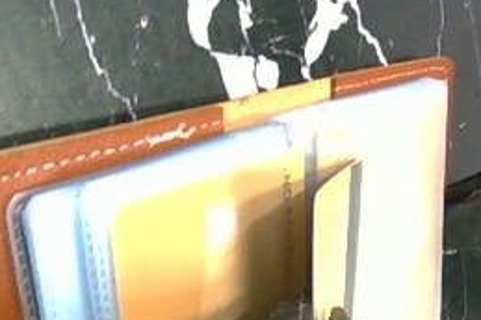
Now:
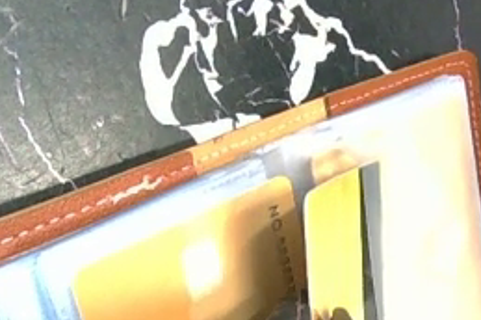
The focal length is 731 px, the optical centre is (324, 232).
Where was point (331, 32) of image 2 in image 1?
[347, 4]
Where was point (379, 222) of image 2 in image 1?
[363, 197]
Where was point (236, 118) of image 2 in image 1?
[258, 59]
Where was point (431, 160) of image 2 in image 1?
[411, 151]
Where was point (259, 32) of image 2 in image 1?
out of view
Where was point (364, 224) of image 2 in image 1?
[353, 194]
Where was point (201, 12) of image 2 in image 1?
out of view
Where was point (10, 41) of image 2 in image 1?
out of view
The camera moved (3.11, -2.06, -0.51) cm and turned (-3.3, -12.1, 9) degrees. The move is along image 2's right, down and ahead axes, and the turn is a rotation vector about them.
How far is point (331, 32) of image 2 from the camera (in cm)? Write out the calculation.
Match in image 1: (347, 4)
Lens distortion: small
Without the rotation = (347, 4) rotated by (3.3, 12.1, -9) degrees = (465, -63)
Shift in x = 465 - 331 = 134 px
Pixels from centre = 465 - 324 = 141 px
Depth = (focal length * move right - pixels from centre * move ahead) / shift = (731 * 3.11 - 141 * (-0.51)) / 134 = (2273.41 - (-71.91)) / 134 = 2345.32 / 134 = 17.5 cm
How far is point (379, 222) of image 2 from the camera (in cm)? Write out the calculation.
Match in image 1: (363, 197)
Lens distortion: small
Without the rotation = (363, 197) rotated by (3.3, 12.1, -9) degrees = (512, 134)
Shift in x = 512 - 379 = 133 px
Pixels from centre = 512 - 324 = 188 px
Depth = (focal length * move right - pixels from centre * move ahead) / shift = (731 * 3.11 - 188 * (-0.51)) / 133 = (2273.41 - (-95.88)) / 133 = 2369.29 / 133 = 17.8 cm
